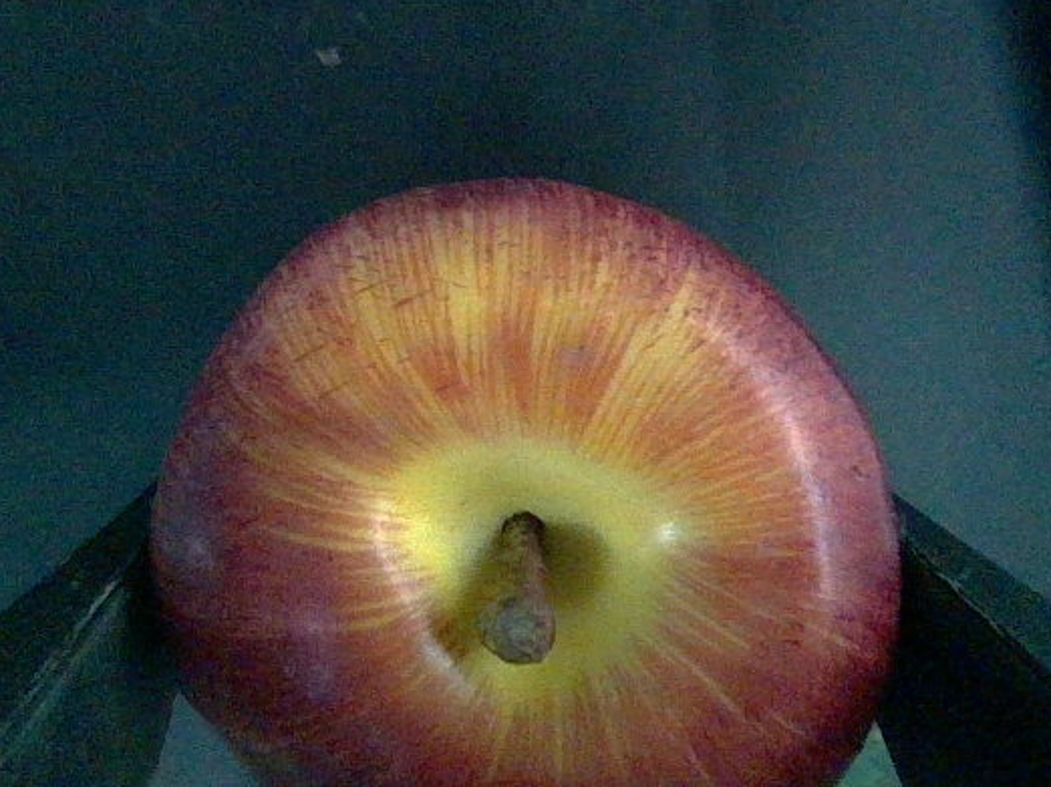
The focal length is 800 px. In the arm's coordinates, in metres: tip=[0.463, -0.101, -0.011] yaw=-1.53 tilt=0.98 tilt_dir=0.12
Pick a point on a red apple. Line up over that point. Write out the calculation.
Red apple: at (522, 504)
Where the gripper would land: (512, 493)
Gap right in the picture ≈ 0.001 m
Gap up in the picture ≈ -0.008 m
Picture right, in the arm's axes = (cos(yaw), sin(yaw)) = (cos(-1.53), sin(-1.53)) = (0.041, -0.999)
Picture up, in the arm's axes = (-sin(yaw), cos(yaw)) = (0.999, 0.041)
Move = gap right × picture right + gap up × picture up = 0.001 × (0.041, -0.999) + (-0.008) × (0.999, 0.041) = (-0.008, -0.001) m
Target = tip + move = (0.463, -0.101) + (-0.008, -0.001) = (0.455, -0.102) m
Length of the move = √((-0.008)² + (-0.001)²) = 0.008 m
Lined up before moving (within 0.02 m)? 0.008 < 0.02, so yes
